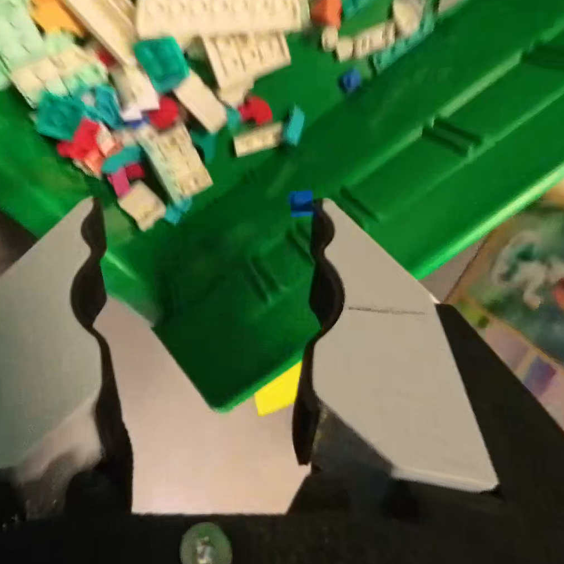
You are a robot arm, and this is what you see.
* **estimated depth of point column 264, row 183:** 21.5 cm.
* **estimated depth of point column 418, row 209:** 16.8 cm.
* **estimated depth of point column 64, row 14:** 14.2 cm.
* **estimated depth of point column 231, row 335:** 18.1 cm.
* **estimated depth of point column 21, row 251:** 20.1 cm.
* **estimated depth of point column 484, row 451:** 7.2 cm.
